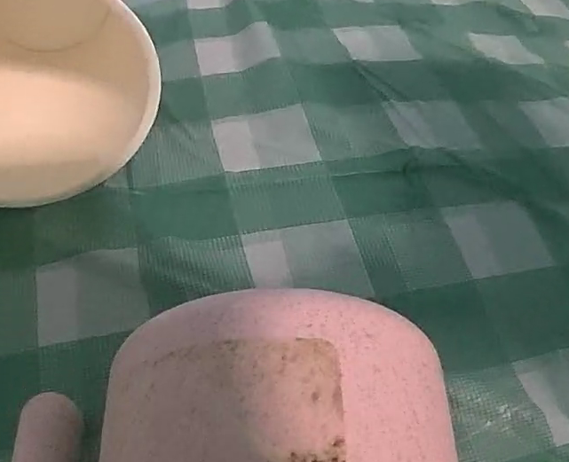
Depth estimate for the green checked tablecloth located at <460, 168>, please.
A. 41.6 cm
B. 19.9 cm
B. 19.9 cm
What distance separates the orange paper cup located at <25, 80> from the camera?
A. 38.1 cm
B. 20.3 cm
B. 20.3 cm
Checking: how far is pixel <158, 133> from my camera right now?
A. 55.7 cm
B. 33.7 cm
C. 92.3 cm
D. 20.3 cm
D. 20.3 cm
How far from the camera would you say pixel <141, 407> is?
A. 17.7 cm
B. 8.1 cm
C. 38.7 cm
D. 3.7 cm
B. 8.1 cm
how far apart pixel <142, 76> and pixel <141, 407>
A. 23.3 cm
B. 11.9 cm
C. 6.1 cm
B. 11.9 cm
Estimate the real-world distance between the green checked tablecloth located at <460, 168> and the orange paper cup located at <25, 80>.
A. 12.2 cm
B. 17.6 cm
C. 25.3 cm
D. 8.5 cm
B. 17.6 cm
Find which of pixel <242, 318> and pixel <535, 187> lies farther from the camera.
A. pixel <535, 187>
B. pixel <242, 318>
A. pixel <535, 187>
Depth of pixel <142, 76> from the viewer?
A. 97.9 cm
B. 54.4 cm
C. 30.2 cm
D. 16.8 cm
D. 16.8 cm
